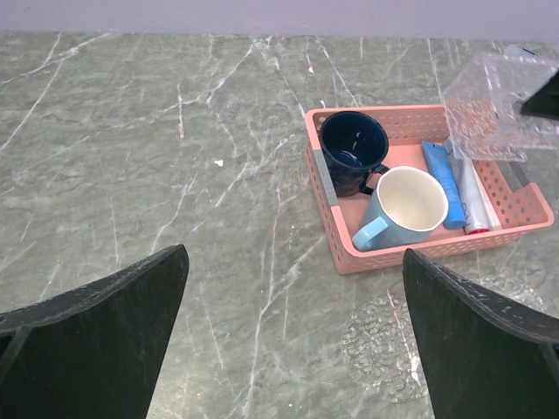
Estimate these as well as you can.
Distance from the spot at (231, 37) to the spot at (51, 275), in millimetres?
About 468 millimetres, straight-line.
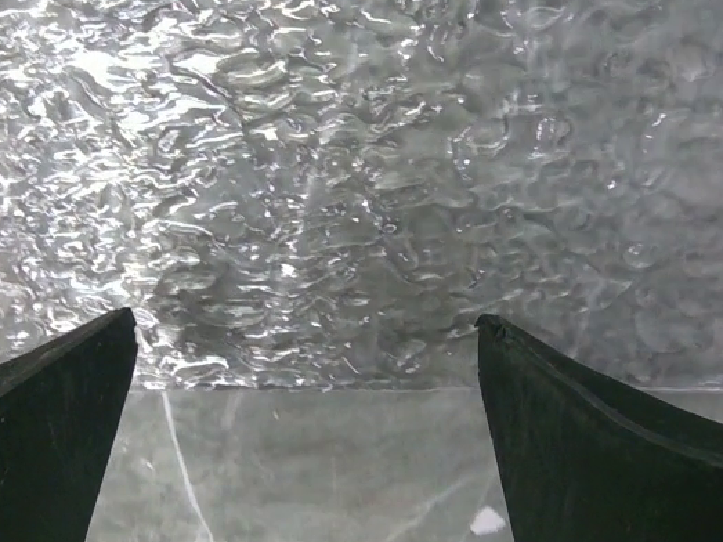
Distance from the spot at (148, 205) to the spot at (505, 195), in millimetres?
About 90 millimetres, straight-line.
